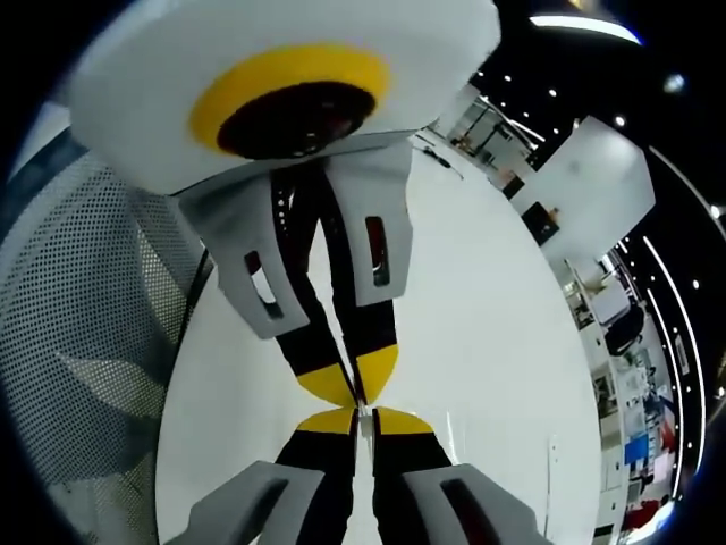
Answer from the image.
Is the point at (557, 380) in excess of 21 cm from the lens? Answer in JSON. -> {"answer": true}
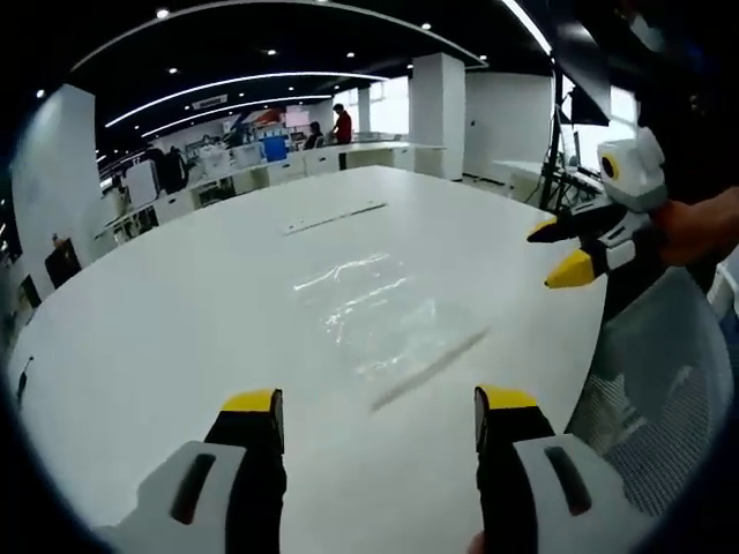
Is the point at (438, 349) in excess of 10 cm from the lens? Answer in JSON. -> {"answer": true}
